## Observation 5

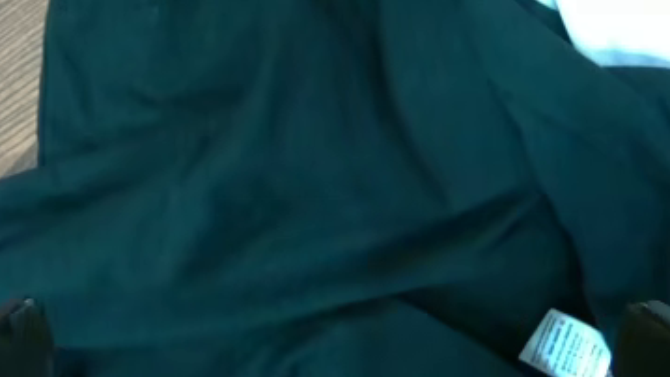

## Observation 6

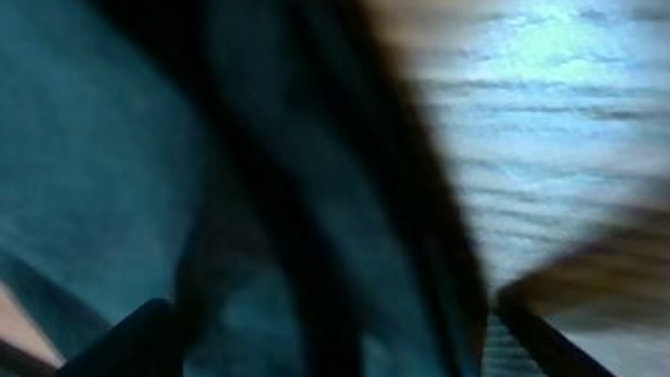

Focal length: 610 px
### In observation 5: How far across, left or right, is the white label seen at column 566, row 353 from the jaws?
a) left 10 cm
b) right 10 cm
b

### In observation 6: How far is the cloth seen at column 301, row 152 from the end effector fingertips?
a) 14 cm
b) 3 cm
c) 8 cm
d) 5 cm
b

